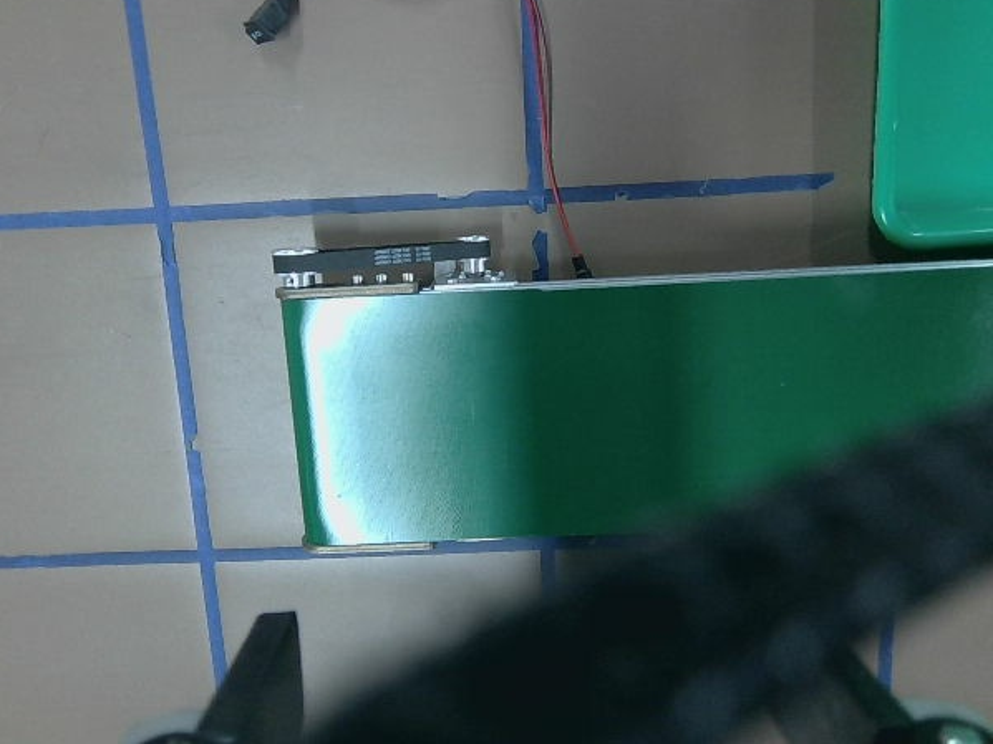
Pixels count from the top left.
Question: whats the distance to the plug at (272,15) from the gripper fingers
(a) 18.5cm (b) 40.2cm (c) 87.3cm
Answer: b

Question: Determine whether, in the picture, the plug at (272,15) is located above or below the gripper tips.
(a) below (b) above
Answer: b

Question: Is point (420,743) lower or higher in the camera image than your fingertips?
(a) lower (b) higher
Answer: a

